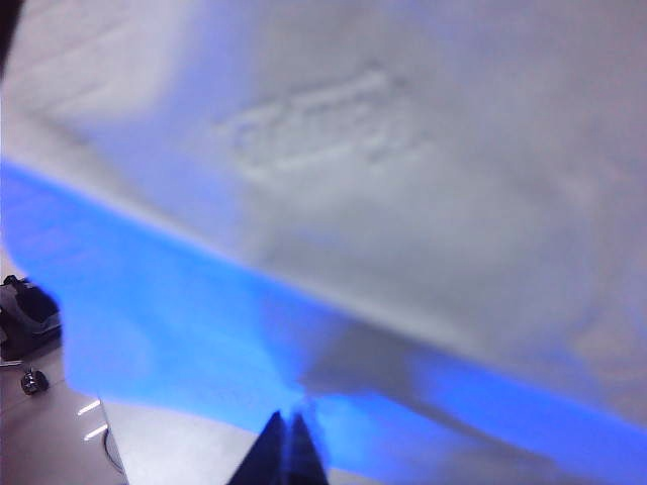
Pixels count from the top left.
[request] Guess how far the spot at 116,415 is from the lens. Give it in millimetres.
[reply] Approximately 314 millimetres.
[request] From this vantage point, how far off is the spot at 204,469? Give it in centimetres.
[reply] 27.2 centimetres from the camera.
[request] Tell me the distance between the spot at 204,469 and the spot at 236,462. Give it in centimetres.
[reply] The distance is about 1.9 centimetres.
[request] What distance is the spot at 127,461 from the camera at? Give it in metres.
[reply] It's about 0.286 metres away.
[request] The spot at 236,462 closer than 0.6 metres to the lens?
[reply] Yes.
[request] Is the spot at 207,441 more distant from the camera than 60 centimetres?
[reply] No.
